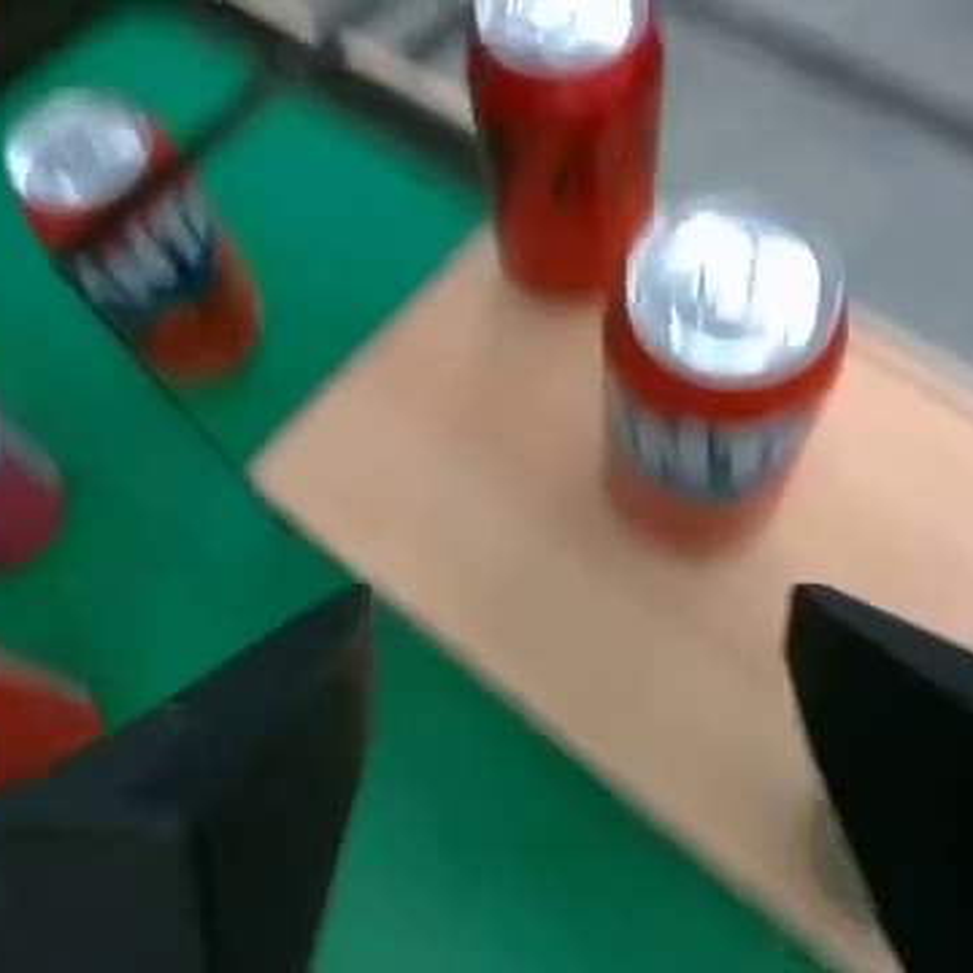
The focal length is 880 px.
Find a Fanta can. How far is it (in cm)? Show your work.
Position in the image: (160, 279)
Edges: (71, 280), (201, 193)
Apparent size = sqrt((201 - 71)^2 + (280 - 193)^2) = 156 px
Real size: about 6.2 cm
Depth = focal length * real size / apparent size = 880 * 6.2 / 156 = 35.0 cm
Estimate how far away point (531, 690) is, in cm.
30.7
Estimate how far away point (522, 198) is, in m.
0.310
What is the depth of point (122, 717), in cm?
36.2
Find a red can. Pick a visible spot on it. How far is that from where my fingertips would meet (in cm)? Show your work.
Where the fingertips would meet: at (604, 631), depth: about 10.9 cm
Red can: at (563, 63), depth: about 26.2 cm
Ahead = object depth - fingertip depth = 26.2 - 10.9 = 15.3 cm
Right of the fingertips: about 0.3 cm
Down from the fingertips: about -14.4 cm
Distance = sqrt(ahead^2 + right^2 + down^2) = sqrt(15.3^2 + 0.3^2 + (-14.4)^2) = 21.0 cm
